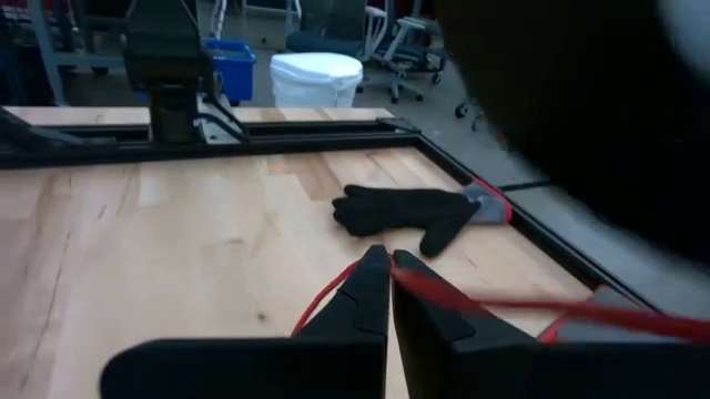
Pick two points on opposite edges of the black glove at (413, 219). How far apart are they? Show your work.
Physical size ≈ 15.0 cm
Edges: (332, 203), (462, 229)
Apparent size = √((462 - 332)² + (229 - 203)²) = 133 px
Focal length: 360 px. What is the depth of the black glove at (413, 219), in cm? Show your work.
Distance from the camera = focal length · physical size / apparent size = 360 · 15.0 / 133 = 40.6 cm
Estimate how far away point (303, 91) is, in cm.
150.7
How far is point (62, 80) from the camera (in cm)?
184.8
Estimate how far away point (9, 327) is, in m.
0.24
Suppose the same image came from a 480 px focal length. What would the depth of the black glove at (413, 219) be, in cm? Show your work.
Distance from the camera = focal length · physical size / apparent size = 480 · 15.0 / 133 = 54.1 cm
